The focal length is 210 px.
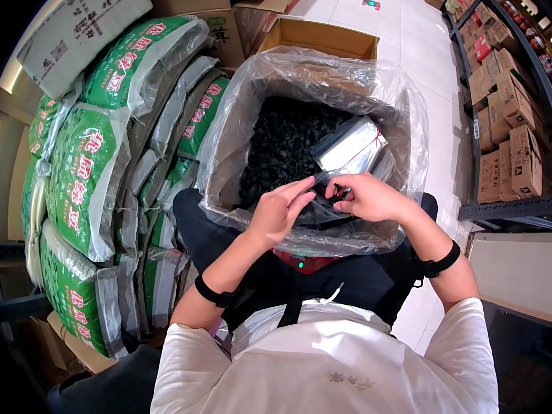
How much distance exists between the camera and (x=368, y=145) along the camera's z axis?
1.985ft

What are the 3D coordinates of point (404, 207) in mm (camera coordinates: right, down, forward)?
(188, 0, 269)

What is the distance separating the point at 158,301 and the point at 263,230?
759mm

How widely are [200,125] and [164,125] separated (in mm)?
168

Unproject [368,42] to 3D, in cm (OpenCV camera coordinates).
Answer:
(34.3, -65.4, 58.5)

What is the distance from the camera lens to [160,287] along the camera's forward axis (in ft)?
2.49

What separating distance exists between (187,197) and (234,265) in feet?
0.95

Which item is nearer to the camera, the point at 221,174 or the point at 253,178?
the point at 221,174

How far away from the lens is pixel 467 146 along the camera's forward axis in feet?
3.08

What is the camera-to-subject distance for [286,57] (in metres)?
0.47

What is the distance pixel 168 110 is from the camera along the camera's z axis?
56.4 cm

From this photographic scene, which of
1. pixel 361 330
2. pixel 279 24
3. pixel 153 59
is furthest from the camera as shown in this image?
pixel 279 24

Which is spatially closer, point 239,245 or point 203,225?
point 239,245

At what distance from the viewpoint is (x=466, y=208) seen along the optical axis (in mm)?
876

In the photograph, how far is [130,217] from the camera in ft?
1.82

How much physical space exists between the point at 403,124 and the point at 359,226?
0.32 m

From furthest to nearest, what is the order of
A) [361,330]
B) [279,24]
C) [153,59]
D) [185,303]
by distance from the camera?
[279,24]
[153,59]
[185,303]
[361,330]

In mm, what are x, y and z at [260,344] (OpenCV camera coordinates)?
(-33, 235, 306)

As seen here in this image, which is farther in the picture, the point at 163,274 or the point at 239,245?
the point at 163,274

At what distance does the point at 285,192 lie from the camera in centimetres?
32.9

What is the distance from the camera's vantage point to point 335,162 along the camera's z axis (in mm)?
636

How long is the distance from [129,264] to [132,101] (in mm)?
488

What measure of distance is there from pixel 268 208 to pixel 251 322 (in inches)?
10.78
